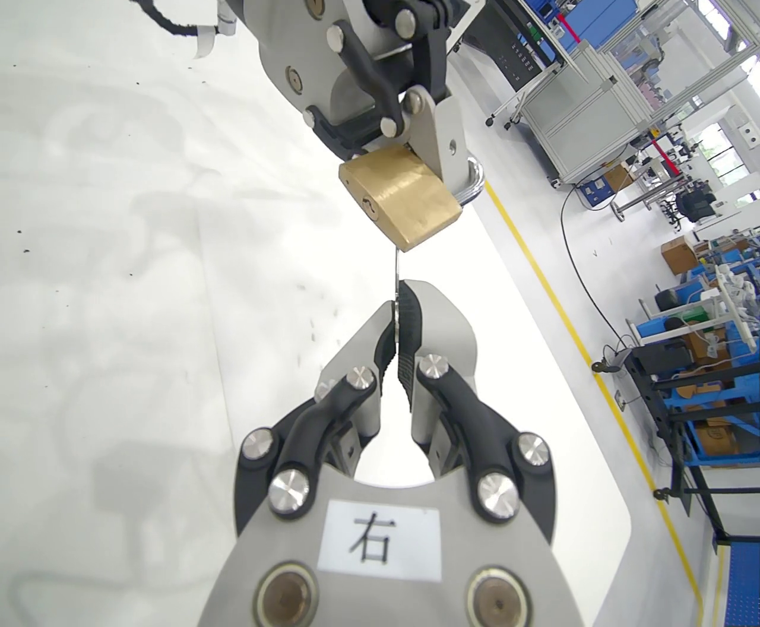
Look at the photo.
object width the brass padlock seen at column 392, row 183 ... 1.3 inches
